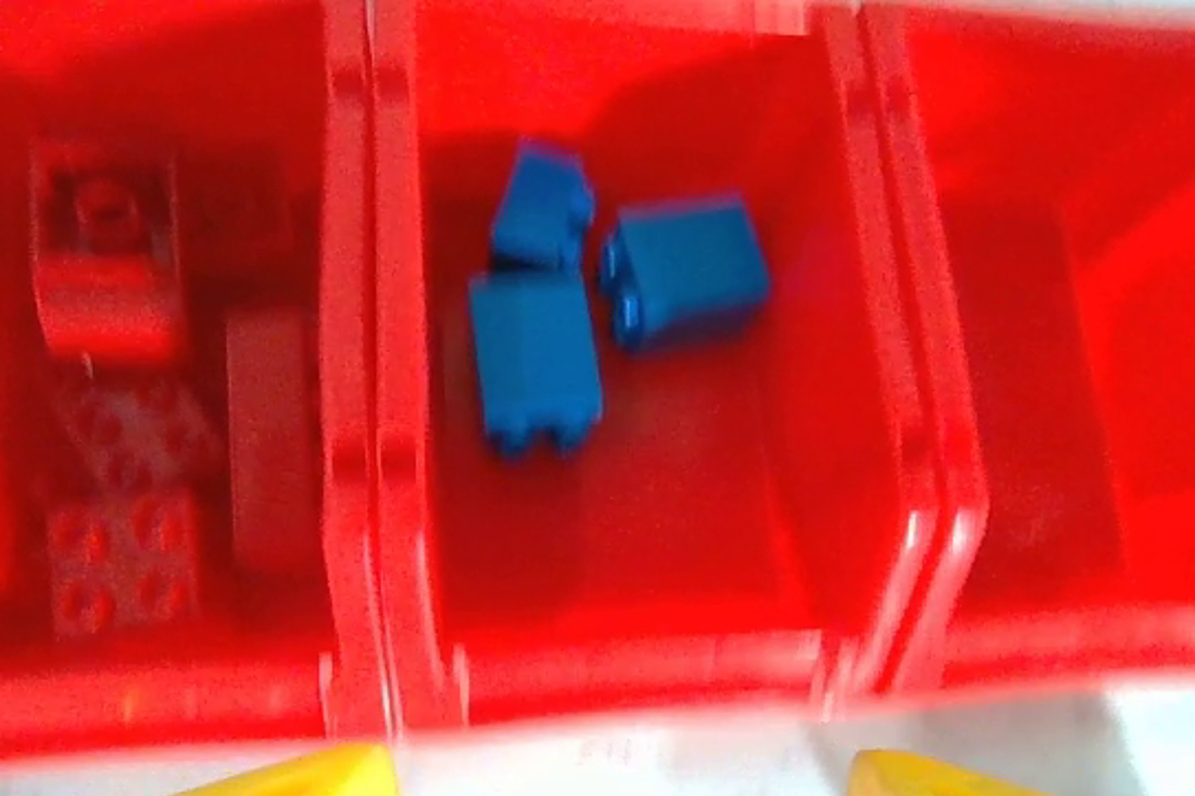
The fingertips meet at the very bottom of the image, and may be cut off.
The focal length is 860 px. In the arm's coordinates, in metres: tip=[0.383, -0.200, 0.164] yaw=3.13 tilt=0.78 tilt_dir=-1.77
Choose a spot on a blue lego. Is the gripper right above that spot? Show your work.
Blue lego: pixel (542, 220)
Spot straight below the gripper: (525, 758)
Gap right in the picture ≈ -0.004 m
Gap up in the picture ≈ 0.145 m
Picture right, in the arm's axes = (cos(yaw), sin(yaw)) = (cos(3.13), sin(3.13)) = (-1.000, 0.012)
Picture up, in the arm's axes = (-sin(yaw), cos(yaw)) = (-0.012, -1.000)
Move = gap right · picture right + gap up · picture up = -0.004 · (-1.000, 0.012) + 0.145 · (-0.012, -1.000) = (0.002, -0.145) m
New position = tip + move = (0.383, -0.200) + (0.002, -0.145) = (0.385, -0.345) m
Distance to move = √(0.002² + (-0.145)²) = 0.145 m
Lined up (within 0.02 m)? 0.145 ≥ 0.02, so no
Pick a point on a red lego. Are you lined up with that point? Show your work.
Red lego: pixel (122, 550)
Spot straight below the gripper: (525, 758)
Gap right in the picture ≈ -0.097 m
Gap up in the picture ≈ 0.046 m
Picture right, in the arm's axes = (cos(yaw), sin(yaw)) = (cos(3.13), sin(3.13)) = (-1.000, 0.012)
Picture up, in the arm's axes = (-sin(yaw), cos(yaw)) = (-0.012, -1.000)
Move = gap right · picture right + gap up · picture up = -0.097 · (-1.000, 0.012) + 0.046 · (-0.012, -1.000) = (0.096, -0.047) m
New position = tip + move = (0.383, -0.200) + (0.096, -0.047) = (0.479, -0.247) m
Distance to move = √(0.096² + (-0.047)²) = 0.107 m
Lined up (within 0.02 m)? 0.107 ≥ 0.02, so no
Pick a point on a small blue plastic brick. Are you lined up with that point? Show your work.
Small blue plastic brick: pixel (685, 273)
Spot straight below the gripper: (525, 758)
Gap right in the picture ≈ 0.037 m
Gap up in the picture ≈ 0.133 m
Picture right, in the arm's axes = (cos(yaw), sin(yaw)) = (cos(3.13), sin(3.13)) = (-1.000, 0.012)
Picture up, in the arm's axes = (-sin(yaw), cos(yaw)) = (-0.012, -1.000)
Move = gap right · picture right + gap up · picture up = 0.037 · (-1.000, 0.012) + 0.133 · (-0.012, -1.000) = (-0.039, -0.133) m
New position = tip + move = (0.383, -0.200) + (-0.039, -0.133) = (0.344, -0.333) m
Distance to move = √((-0.039)² + (-0.133)²) = 0.139 m
Lined up (within 0.02 m)? 0.139 ≥ 0.02, so no
